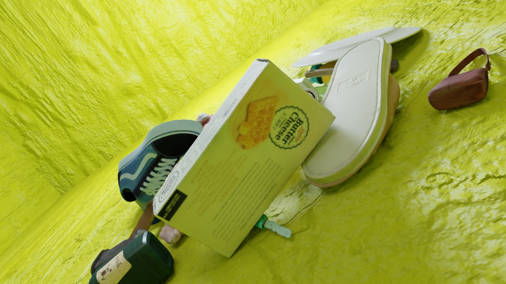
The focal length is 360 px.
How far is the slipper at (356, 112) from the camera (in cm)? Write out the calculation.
Opposite edges: (380, 37), (329, 187)
Physical size across the view ≈ 20.6 cm
Apparent size = √((380 − 329)² + (187 − 37)²) = 158 px
Distance = focal length × physical size ÷ apparent size = 360 × 20.6 ÷ 158 = 46.9 cm
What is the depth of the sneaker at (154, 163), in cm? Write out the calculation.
Opposite edges: (187, 119), (126, 201)
Physical size across the view ≈ 17.5 cm
Apparent size = √((187 − 126)² + (201 − 119)²) = 102 px
Distance = focal length × physical size ÷ apparent size = 360 × 17.5 ÷ 102 = 61.8 cm
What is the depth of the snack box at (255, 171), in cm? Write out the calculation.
Opposite edges: (298, 85), (186, 234)
Physical size across the view ≈ 21.7 cm
Apparent size = √((298 − 186)² + (234 − 85)²) = 186 px
Distance = focal length × physical size ÷ apparent size = 360 × 21.7 ÷ 186 = 42.0 cm
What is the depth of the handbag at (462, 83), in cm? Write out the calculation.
Opposite edges: (432, 107), (487, 55)
Physical size across the view ≈ 8.4 cm
Apparent size = √((487 − 432)² + (107 − 55)²) = 76 px
Distance = focal length × physical size ÷ apparent size = 360 × 8.4 ÷ 76 = 39.8 cm
